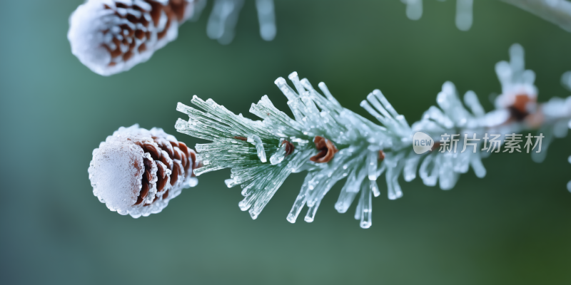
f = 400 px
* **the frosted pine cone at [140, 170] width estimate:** 2.6 cm
